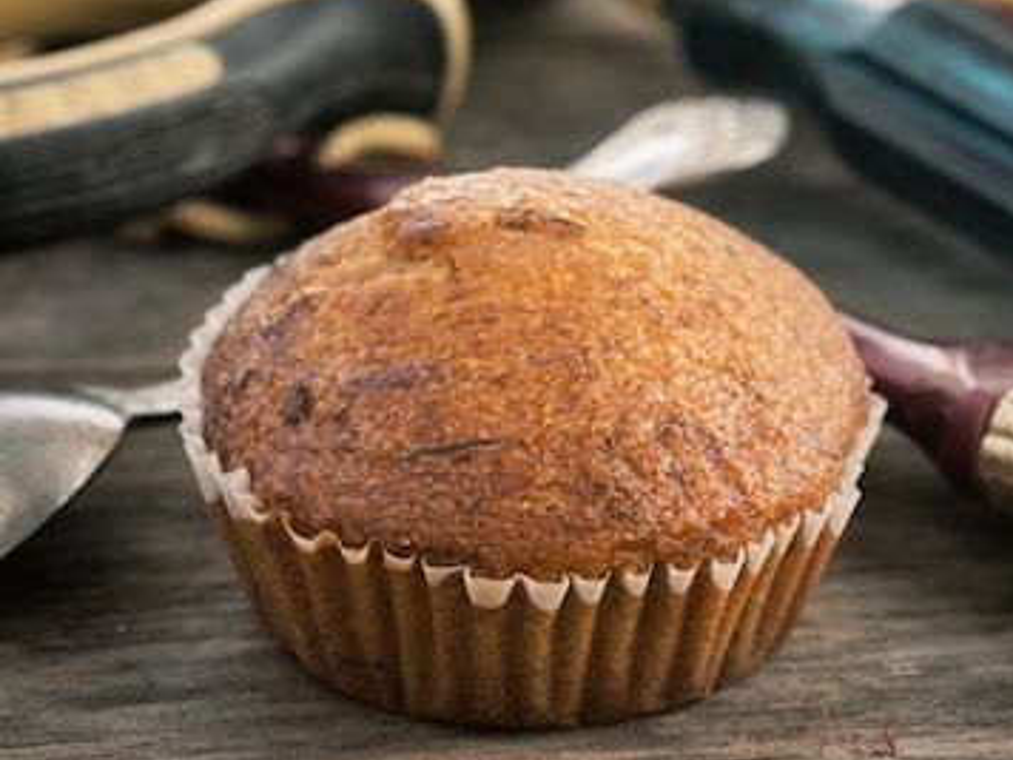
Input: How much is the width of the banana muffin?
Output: ~6.4 cm
